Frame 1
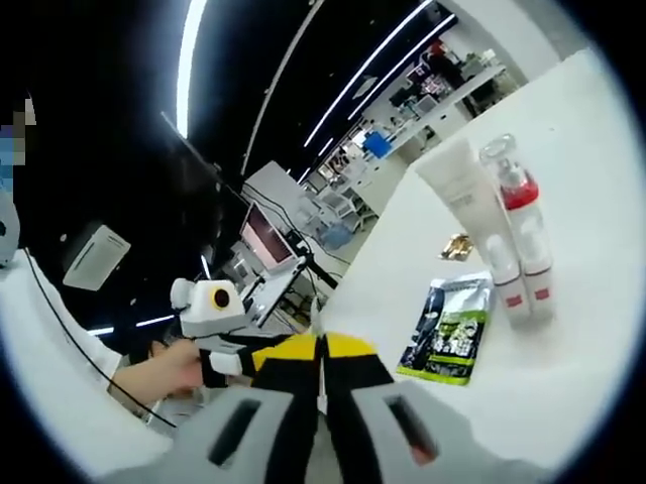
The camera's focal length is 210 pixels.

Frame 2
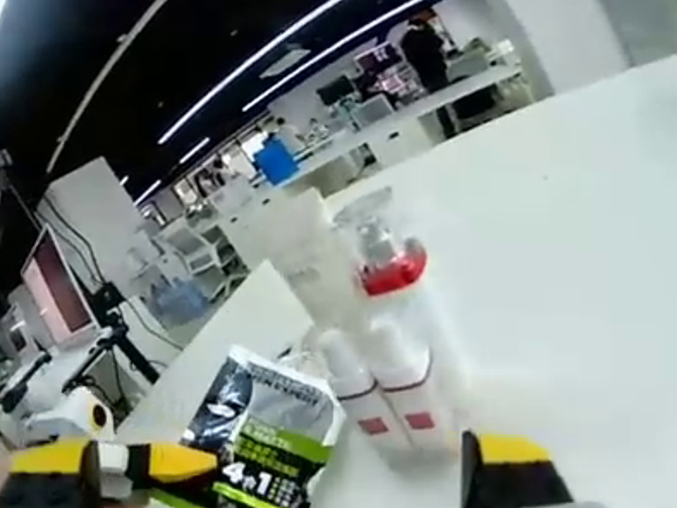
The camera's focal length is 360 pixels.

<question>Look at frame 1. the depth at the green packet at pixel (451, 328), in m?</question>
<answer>0.215 m.</answer>
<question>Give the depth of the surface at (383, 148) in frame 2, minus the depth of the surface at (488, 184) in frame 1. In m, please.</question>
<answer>2.177 m.</answer>
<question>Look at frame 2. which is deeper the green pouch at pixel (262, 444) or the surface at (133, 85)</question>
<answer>The surface at (133, 85).</answer>
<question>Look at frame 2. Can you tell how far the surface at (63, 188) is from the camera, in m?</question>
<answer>3.623 m.</answer>
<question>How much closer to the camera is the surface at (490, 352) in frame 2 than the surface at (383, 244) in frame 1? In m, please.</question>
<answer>0.338 m.</answer>
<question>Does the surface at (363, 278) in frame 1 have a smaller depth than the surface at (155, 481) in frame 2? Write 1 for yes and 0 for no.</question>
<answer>0</answer>
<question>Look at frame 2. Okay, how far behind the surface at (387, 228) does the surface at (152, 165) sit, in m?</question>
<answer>4.645 m.</answer>
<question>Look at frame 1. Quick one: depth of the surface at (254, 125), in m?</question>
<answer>3.166 m.</answer>
